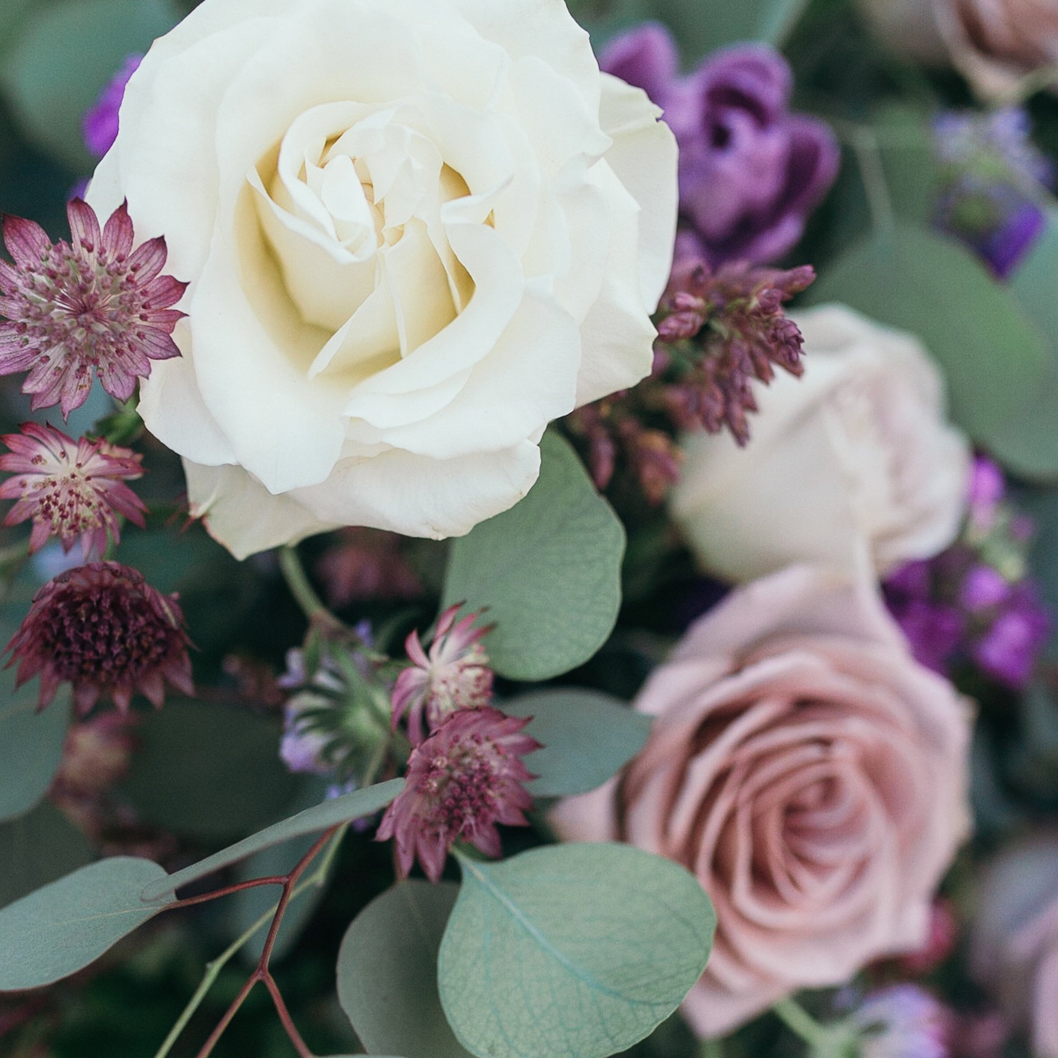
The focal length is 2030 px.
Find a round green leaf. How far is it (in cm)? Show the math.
Pixel: (570, 955)
Edge pixels: (443, 1007), (707, 898)
Size in pixels = √((707 - 443)² + (1007 - 898)²) = 286 px
Real size ≈ 4.1 cm
Distance = focal length × real size / size in pixels = 2030 × 4.1 / 286 = 29.1 cm
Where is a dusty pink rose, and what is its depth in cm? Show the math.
Pixel: (792, 785)
Edge pixels: (764, 1007), (813, 567)
Size in pixels = √((813 - 764)² + (1007 - 567)²) = 443 px
Real size ≈ 7.8 cm
Distance = focal length × real size / size in pixels = 2030 × 7.8 / 443 = 35.7 cm
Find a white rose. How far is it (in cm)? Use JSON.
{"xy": [386, 238], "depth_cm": 28.9}
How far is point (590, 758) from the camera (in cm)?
32.0
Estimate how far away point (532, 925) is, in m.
0.296
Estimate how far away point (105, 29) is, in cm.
44.1
